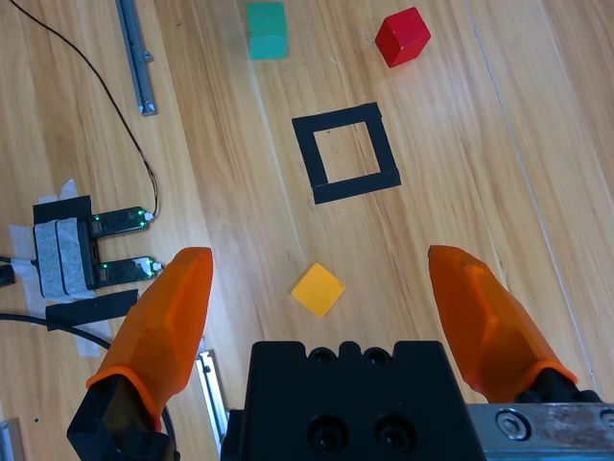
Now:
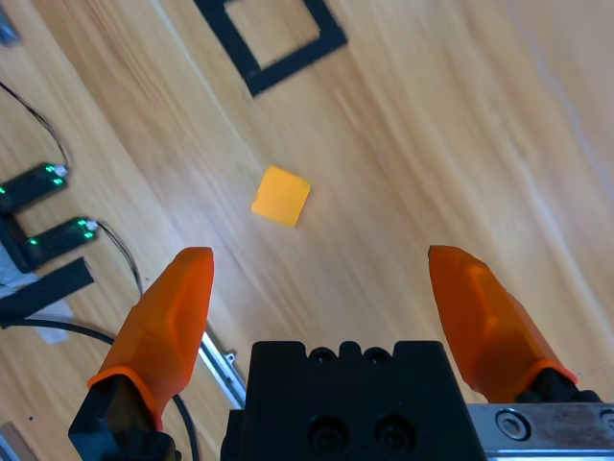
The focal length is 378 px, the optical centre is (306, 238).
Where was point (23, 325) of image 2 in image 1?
[67, 331]
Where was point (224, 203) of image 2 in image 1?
[267, 280]
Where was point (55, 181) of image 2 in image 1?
[141, 223]
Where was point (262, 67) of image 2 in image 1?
[329, 185]
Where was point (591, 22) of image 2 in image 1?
[589, 223]
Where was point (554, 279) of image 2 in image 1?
hidden
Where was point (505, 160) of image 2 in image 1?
hidden
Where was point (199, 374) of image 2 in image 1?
[197, 422]
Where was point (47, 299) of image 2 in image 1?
[96, 316]
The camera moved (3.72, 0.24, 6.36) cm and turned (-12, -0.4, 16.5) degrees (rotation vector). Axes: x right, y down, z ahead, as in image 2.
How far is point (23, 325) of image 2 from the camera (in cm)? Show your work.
Match in image 1: (67, 331)
Lens distortion: small
Corrected for the turn = (67, 331) rotated by (12, 0.4, -16.5) degrees = (105, 311)
Disparity in x = 105 − 23 = 82 px
Pixels from centre = 105 − 306 = -201 px
Depth = (focal length × move right − pixels from centre × move ahead) ÷ disparity = (378 × 3.72 − (-201) × 6.36) ÷ 82 = (1406.16 − (-1278.36)) ÷ 82 = 2684.52 ÷ 82 = 32.7 cm
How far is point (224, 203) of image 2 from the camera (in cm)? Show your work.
Match in image 1: (267, 280)
Lens distortion: small
Corrected for the turn = (267, 280) rotated by (12, 0.4, -16.5) degrees = (272, 211)
Disparity in x = 272 − 224 = 48 px
Pixels from centre = 272 − 306 = -34 px
Depth = (focal length × move right − pixels from centre × move ahead) ÷ disparity = (378 × 3.72 − (-34) × 6.36) ÷ 48 = (1406.16 − (-216.24)) ÷ 48 = 1622.4 ÷ 48 = 33.8 cm
